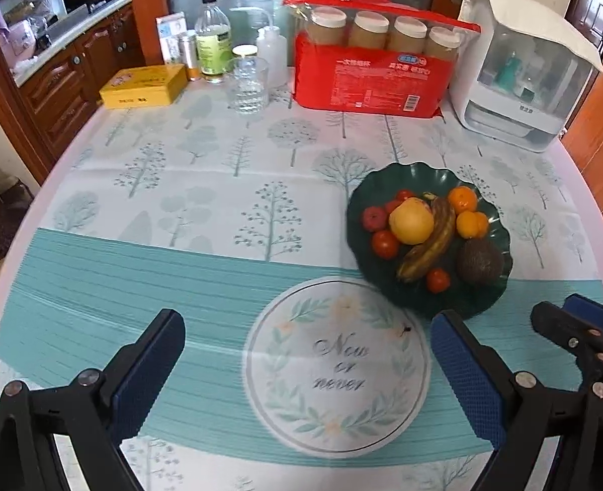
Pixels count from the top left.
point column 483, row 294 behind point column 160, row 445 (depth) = 8.0 cm
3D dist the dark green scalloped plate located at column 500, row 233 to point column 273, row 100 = 46.6 cm
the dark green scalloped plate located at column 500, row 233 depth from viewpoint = 37.6 cm
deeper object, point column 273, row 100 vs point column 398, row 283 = point column 273, row 100
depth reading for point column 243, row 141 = 48.4 cm
